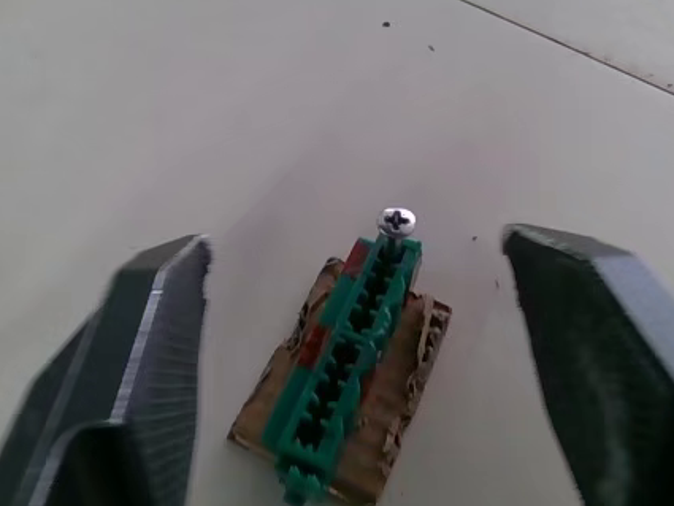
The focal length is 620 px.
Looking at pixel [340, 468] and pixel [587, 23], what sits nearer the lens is pixel [340, 468].
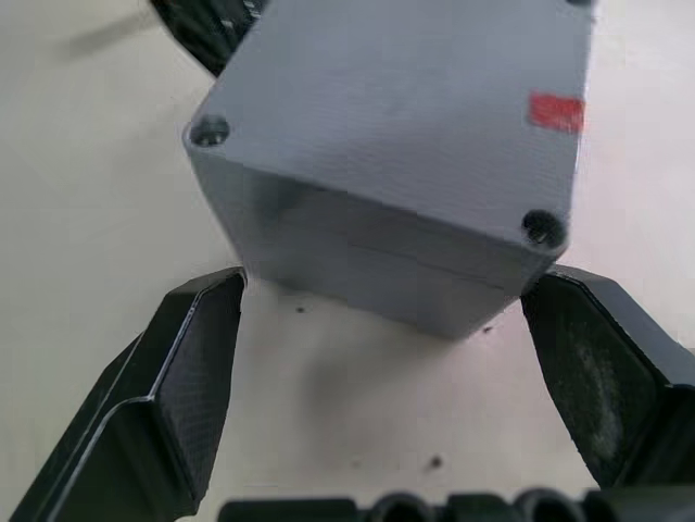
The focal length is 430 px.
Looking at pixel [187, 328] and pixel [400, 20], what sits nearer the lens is pixel [187, 328].
